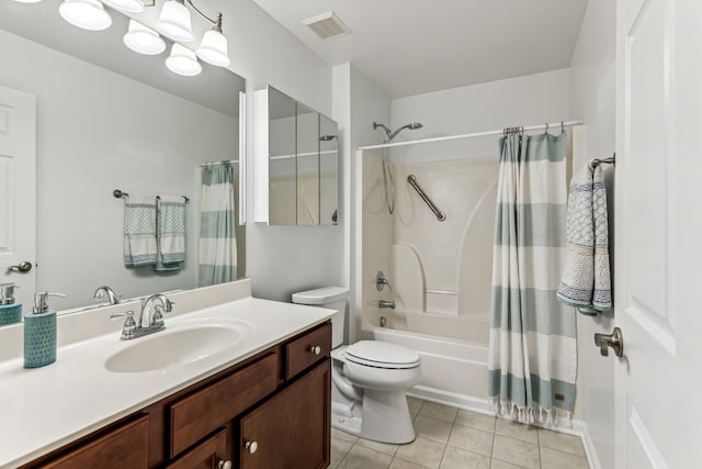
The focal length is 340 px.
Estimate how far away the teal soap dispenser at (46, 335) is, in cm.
90.7
